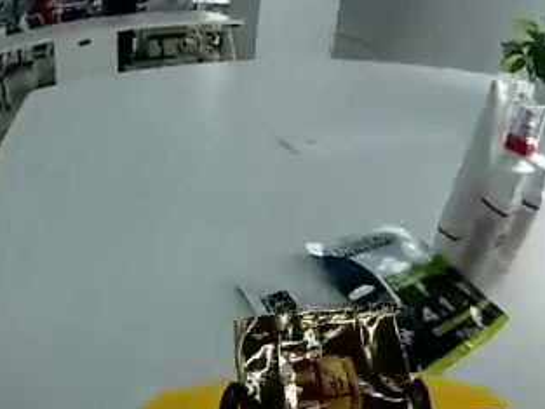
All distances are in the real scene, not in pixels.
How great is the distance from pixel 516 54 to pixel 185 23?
6.308 feet

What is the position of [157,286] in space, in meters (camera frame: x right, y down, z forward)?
(-0.091, 0.063, 0.275)

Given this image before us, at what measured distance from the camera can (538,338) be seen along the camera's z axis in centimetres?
23.7

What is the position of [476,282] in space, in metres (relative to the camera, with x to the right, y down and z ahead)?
(0.185, 0.072, 0.294)

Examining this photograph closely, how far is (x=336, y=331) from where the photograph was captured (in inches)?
4.76

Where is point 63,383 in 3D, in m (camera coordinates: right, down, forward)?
(-0.141, 0.114, 0.192)

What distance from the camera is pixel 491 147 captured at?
254 millimetres

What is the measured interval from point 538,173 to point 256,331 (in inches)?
11.11

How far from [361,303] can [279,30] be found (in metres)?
2.65

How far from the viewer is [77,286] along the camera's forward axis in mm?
264

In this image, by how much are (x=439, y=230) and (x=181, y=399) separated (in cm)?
28.2

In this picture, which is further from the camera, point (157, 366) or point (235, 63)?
point (235, 63)

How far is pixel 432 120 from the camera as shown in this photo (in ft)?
2.21

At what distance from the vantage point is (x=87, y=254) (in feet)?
0.97

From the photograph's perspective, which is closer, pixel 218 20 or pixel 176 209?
pixel 176 209

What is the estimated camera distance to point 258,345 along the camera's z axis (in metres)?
0.12

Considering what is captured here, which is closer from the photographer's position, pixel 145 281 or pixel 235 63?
pixel 145 281

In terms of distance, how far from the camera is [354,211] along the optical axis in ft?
1.25

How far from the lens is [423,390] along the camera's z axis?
0.09 meters

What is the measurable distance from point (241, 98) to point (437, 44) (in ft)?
8.26

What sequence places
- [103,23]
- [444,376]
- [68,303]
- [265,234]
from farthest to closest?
[103,23], [265,234], [68,303], [444,376]

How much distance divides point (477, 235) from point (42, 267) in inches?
14.88

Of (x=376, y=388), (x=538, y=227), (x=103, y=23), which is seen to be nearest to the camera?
(x=376, y=388)
